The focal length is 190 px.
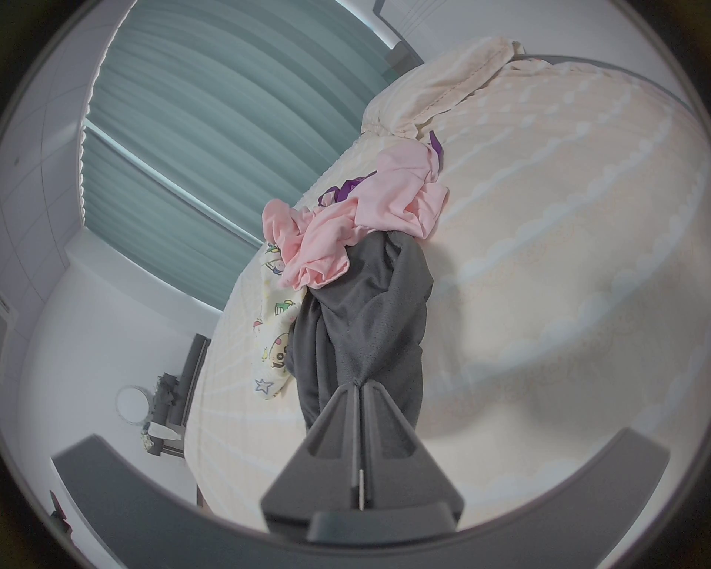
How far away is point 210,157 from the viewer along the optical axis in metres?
1.07

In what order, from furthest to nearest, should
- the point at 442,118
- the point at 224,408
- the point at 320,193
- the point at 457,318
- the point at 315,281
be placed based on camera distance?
the point at 320,193 → the point at 224,408 → the point at 442,118 → the point at 315,281 → the point at 457,318

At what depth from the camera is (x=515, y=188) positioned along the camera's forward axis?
14.0 centimetres

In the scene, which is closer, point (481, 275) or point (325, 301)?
point (481, 275)

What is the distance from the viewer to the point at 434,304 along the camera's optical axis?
0.515ft

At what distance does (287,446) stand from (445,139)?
1.707 ft

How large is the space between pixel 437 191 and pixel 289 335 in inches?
10.47

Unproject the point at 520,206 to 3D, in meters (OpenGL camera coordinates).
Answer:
(0.148, 0.070, -0.131)

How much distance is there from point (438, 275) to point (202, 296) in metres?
3.06

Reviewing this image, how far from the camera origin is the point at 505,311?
0.368ft

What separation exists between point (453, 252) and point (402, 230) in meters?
0.06

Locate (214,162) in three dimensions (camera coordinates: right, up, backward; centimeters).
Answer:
(-107.2, 93.3, -110.7)

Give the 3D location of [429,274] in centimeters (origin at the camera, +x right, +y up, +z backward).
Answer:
(6.5, 0.9, -16.0)

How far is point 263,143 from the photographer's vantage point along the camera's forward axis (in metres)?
1.08

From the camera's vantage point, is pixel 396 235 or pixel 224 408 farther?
pixel 224 408

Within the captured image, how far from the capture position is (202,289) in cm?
217.6

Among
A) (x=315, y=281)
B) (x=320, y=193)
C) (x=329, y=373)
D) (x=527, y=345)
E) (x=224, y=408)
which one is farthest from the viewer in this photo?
(x=320, y=193)

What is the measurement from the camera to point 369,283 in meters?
0.19

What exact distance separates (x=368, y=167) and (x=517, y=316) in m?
0.44

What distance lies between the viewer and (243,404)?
0.33 m

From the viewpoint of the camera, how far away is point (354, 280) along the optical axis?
20.6 cm

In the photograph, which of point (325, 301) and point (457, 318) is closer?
point (457, 318)

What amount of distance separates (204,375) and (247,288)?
63.0 cm
